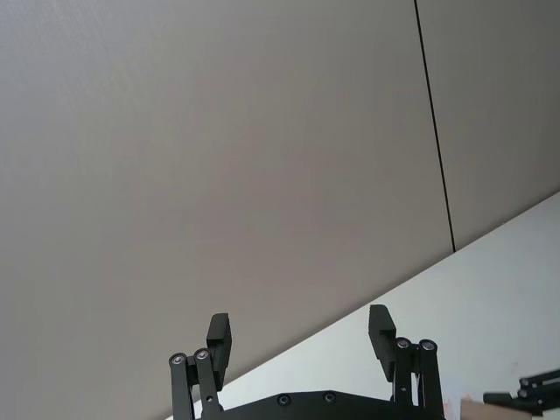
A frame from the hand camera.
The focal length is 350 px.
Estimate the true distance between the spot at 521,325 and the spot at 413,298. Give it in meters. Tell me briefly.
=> From the spot at 521,325 to the spot at 413,298 it is 0.122 meters.
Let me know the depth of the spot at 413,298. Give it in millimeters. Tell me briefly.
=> Seen from the camera, the spot at 413,298 lies at a depth of 456 millimeters.
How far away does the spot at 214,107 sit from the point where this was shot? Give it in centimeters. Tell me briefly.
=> The camera sees the spot at 214,107 at a depth of 35.5 centimeters.
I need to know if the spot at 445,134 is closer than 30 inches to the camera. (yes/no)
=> Yes.
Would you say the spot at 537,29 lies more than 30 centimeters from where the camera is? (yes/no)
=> Yes.
